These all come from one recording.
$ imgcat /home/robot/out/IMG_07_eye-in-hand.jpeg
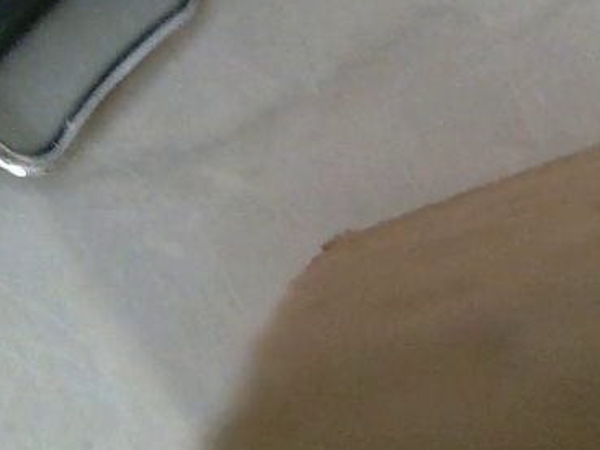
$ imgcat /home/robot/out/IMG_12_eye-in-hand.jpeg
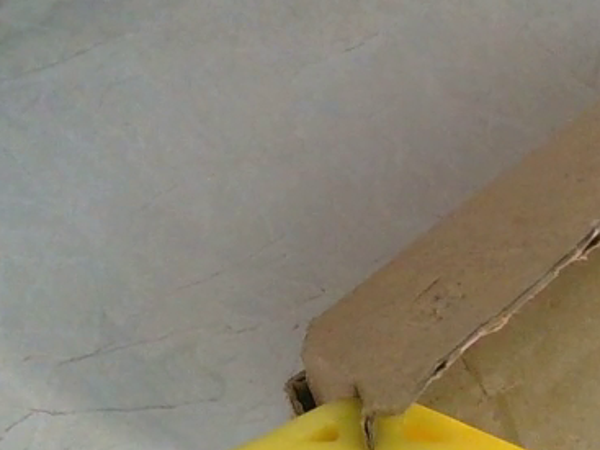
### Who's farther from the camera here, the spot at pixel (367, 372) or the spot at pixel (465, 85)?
the spot at pixel (465, 85)

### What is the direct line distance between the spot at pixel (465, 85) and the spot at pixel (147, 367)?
approx. 165 mm

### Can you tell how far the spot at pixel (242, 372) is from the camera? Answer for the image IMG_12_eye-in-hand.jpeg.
approx. 240 mm

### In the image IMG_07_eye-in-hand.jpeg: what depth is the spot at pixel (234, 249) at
approx. 248 mm

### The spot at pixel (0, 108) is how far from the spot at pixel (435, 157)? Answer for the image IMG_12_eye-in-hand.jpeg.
approx. 159 mm

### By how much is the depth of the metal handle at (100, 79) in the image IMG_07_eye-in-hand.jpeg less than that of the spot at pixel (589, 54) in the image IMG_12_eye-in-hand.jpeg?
38 mm

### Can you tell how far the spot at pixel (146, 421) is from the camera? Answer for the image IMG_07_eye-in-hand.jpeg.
approx. 244 mm

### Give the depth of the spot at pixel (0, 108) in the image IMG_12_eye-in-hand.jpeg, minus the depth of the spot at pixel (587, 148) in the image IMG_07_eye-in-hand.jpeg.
-36 mm

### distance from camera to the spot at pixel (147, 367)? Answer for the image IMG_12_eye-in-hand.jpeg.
approx. 232 mm

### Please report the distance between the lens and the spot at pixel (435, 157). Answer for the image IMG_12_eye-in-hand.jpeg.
approx. 257 mm

